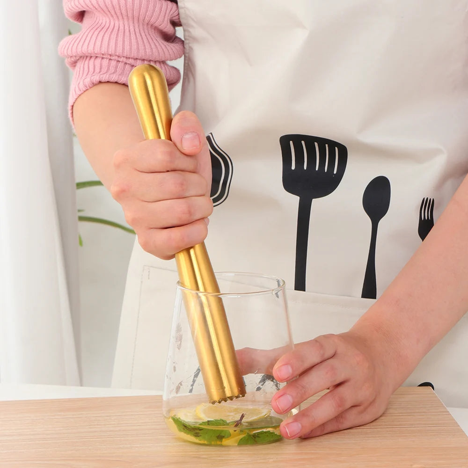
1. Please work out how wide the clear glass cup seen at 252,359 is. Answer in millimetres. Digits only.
79
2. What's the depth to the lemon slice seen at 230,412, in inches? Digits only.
23.8
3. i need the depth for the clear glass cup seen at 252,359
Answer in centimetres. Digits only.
60.3
